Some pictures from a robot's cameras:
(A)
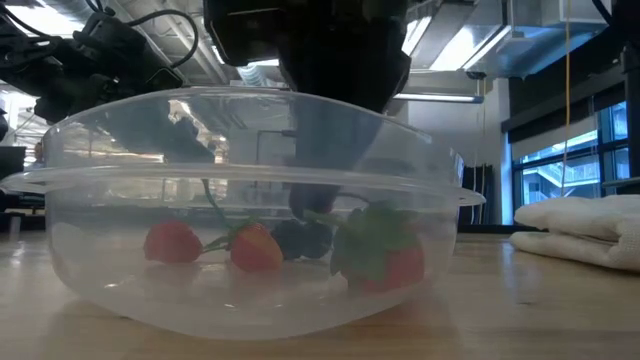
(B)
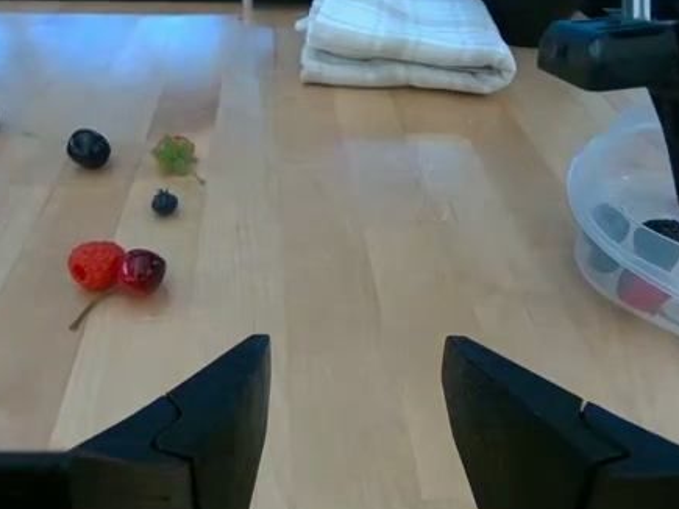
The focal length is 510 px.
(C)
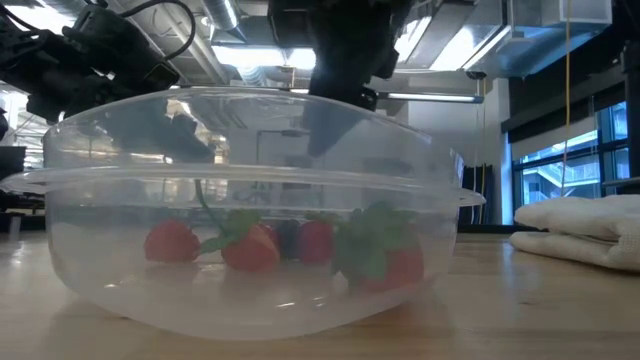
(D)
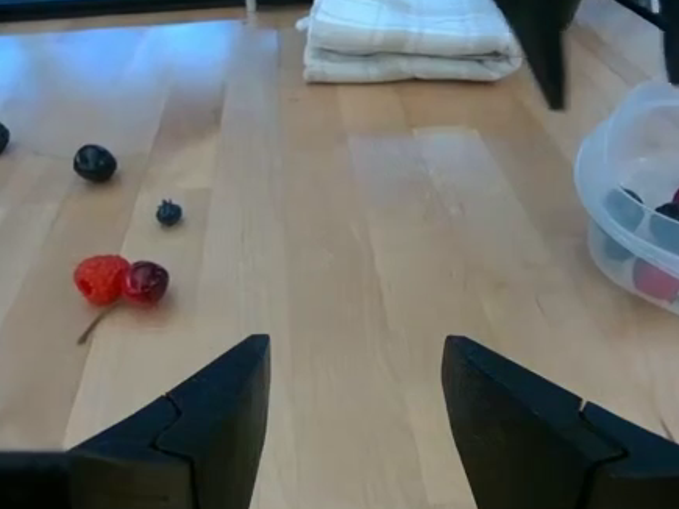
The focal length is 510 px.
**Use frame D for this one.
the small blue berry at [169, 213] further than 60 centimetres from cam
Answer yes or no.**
no

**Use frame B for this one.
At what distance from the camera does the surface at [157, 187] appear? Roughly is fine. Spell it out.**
thirty-one centimetres

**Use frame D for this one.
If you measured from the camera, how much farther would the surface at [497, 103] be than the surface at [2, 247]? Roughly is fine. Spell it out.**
twelve centimetres

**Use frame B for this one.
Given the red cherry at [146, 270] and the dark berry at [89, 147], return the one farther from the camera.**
the dark berry

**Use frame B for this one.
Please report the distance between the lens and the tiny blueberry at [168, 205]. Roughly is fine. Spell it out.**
twenty-nine centimetres

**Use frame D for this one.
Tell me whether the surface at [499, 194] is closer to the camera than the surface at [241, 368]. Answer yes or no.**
no

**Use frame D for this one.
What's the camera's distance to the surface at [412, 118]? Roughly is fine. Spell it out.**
thirty-eight centimetres

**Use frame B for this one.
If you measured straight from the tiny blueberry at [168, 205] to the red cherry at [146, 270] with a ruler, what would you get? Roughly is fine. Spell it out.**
six centimetres

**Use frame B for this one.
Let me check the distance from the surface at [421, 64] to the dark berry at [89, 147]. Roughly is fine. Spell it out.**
twenty-six centimetres

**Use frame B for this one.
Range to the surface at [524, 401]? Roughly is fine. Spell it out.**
seven centimetres

